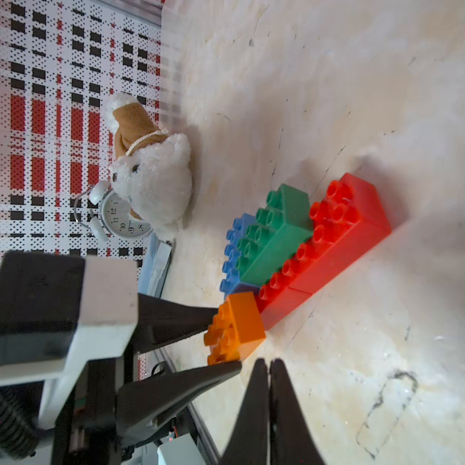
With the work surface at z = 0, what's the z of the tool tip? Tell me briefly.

The tips are 7.7 centimetres up.

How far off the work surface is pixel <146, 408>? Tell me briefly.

It's 10.2 centimetres up.

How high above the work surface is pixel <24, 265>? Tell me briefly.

Its height is 15.1 centimetres.

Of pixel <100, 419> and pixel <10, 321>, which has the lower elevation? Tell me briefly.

It's pixel <100, 419>.

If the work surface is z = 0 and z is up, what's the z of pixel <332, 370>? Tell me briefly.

It's 0.0 centimetres up.

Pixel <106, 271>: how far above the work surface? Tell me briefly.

It's 12.4 centimetres up.

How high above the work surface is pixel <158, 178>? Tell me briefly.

Its height is 5.4 centimetres.

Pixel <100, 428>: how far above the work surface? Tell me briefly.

Its height is 12.5 centimetres.

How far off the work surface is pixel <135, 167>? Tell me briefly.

Its height is 7.9 centimetres.

